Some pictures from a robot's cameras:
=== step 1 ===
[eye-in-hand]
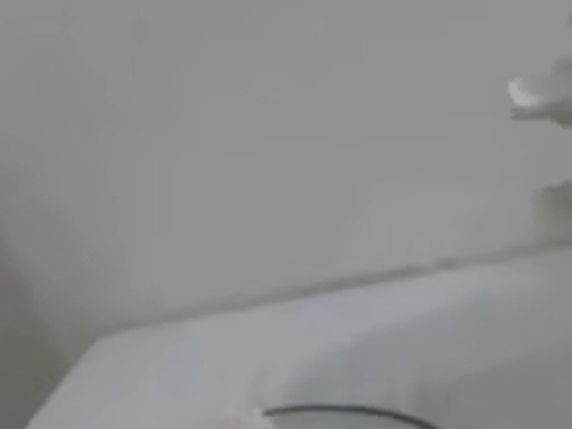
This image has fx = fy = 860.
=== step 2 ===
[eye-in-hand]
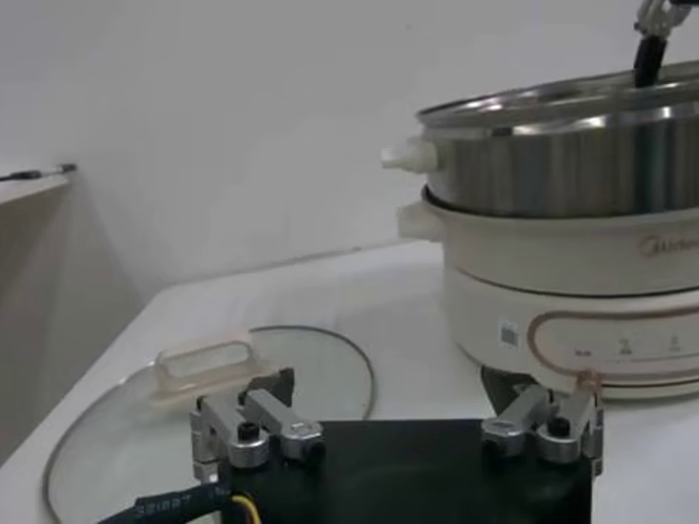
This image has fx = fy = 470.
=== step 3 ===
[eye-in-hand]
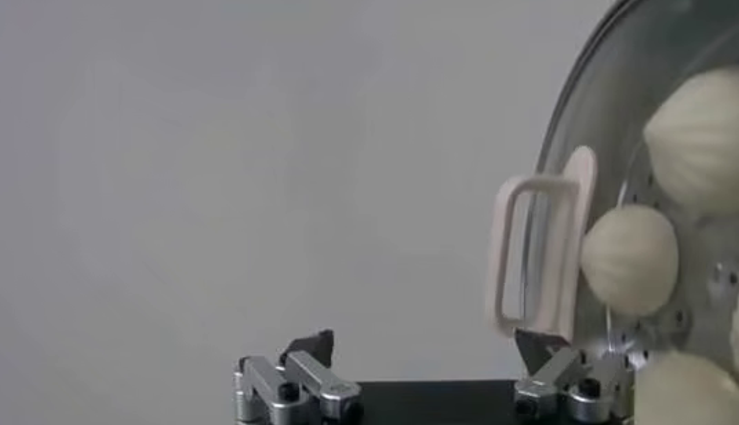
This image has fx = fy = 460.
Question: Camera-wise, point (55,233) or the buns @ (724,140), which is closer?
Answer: buns @ (724,140)

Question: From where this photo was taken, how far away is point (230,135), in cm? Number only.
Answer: 59.6

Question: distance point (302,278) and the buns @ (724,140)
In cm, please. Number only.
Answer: 48.8

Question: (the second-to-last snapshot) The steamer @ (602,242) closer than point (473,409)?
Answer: yes

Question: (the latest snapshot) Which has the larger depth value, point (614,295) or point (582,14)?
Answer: point (582,14)

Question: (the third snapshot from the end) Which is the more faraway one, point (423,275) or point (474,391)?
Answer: point (423,275)

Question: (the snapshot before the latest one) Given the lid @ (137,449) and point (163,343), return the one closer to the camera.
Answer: lid @ (137,449)

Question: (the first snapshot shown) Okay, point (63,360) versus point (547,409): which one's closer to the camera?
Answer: point (547,409)

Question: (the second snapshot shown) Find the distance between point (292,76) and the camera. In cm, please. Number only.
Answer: 70.5

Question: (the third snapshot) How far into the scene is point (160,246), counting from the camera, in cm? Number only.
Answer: 60.7

